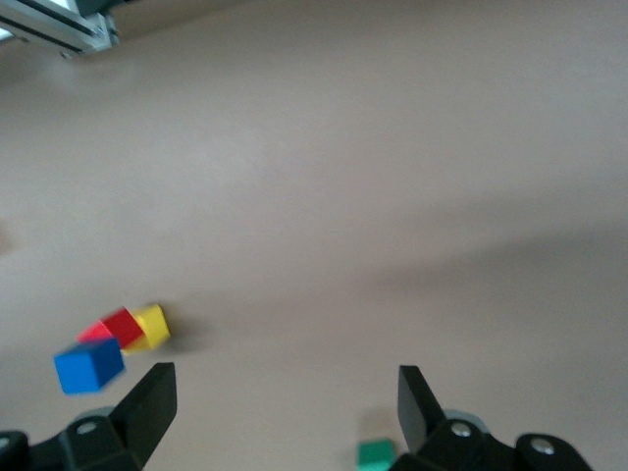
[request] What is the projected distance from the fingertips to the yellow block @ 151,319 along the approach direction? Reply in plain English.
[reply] 37.5 cm from the fingertips.
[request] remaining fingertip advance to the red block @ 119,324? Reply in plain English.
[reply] 32.9 cm more.
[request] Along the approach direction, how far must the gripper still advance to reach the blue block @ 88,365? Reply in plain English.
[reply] Approximately 26.9 cm.
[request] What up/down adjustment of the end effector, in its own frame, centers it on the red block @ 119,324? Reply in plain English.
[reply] In the tool frame, the vertical correction needed to align with the red block @ 119,324 is 9.4 cm down.
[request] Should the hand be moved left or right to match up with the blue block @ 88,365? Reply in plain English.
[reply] Left for the blue block @ 88,365.
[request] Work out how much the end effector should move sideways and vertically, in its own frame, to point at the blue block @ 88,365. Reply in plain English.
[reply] Move the gripper 25.4 cm left and 12.3 cm down.
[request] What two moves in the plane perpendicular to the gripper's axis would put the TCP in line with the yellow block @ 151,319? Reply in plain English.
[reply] Go 22.4 cm left and 10.3 cm down.
